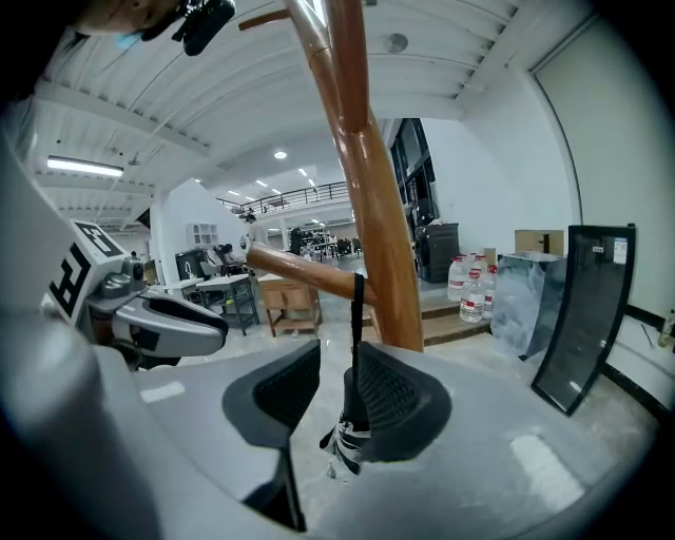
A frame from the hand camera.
Q1. What margin of depth does pixel (330, 253) have over pixel (265, 342) in metres?
A1. approx. 4.23 m

Q2. Now find how far pixel (273, 252) is from pixel (330, 253). In metres, please.
A2. approx. 5.84 m

Q3. I need to know which is nearer the camera, pixel (189, 280) or pixel (228, 355).
A3. pixel (228, 355)

Q4. Let me check the distance from pixel (245, 283) to pixel (456, 328). In metres, please.
A4. approx. 2.56 m

Q5. Could you estimate how far pixel (245, 283) is from the camera in metres?
A5. approx. 2.03 m

Q6. Give me the depth of pixel (273, 252). In metres, please.
A6. approx. 0.10 m

Q7. Please report the distance between the lens and pixel (456, 328). In metres, please.
A7. approx. 1.27 m

